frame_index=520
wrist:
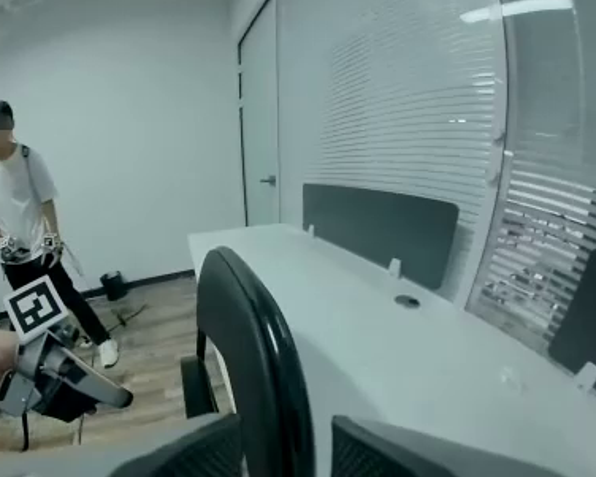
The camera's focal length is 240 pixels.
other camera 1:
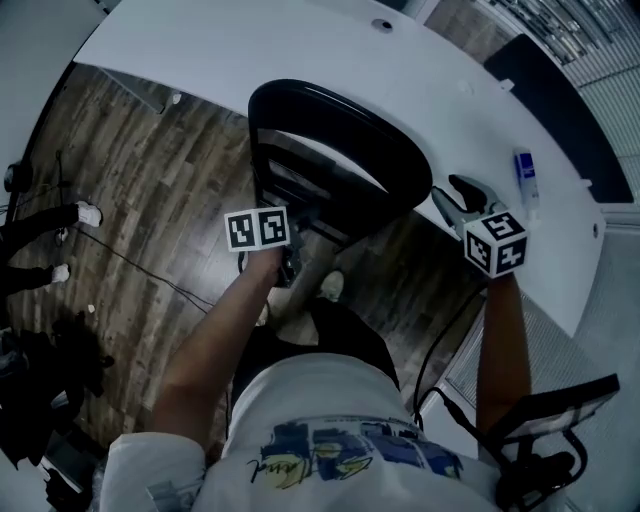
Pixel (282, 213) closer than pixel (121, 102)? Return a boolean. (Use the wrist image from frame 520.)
true

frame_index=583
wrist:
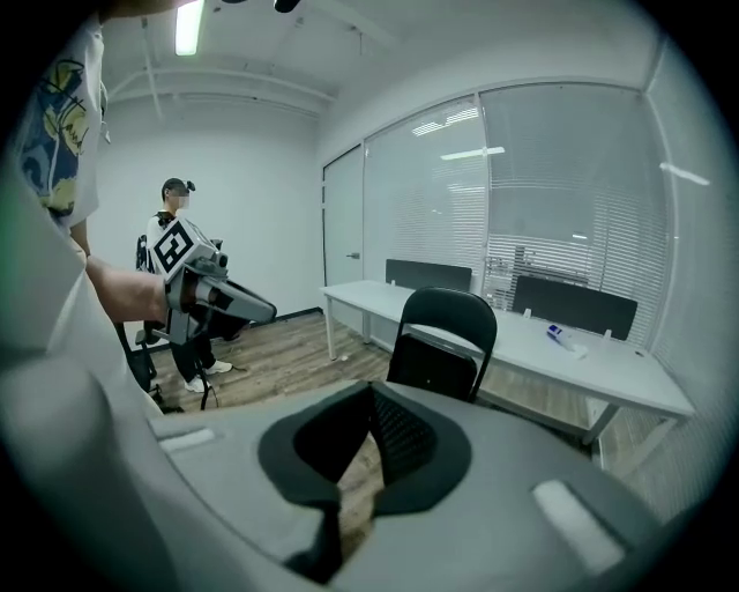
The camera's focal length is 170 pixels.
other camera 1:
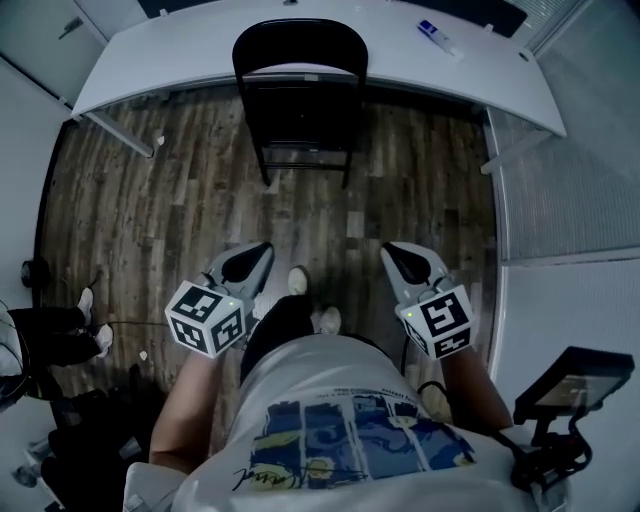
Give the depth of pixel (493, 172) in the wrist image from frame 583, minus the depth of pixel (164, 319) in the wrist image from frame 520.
-2.8 ft

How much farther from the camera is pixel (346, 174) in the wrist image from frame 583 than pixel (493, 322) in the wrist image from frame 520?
4.7 ft

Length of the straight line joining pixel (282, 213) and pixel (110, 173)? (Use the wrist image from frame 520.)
5.9 ft

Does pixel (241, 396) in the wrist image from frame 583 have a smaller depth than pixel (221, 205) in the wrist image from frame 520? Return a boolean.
true

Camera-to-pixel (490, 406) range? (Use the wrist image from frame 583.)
3.5 ft

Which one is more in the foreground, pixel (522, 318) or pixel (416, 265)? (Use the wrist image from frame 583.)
pixel (522, 318)

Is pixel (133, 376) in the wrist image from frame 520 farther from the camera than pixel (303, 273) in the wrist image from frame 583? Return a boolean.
false

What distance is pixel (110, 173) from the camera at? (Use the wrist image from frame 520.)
6.5 ft

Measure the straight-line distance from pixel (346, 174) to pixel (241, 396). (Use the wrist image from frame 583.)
8.5 ft

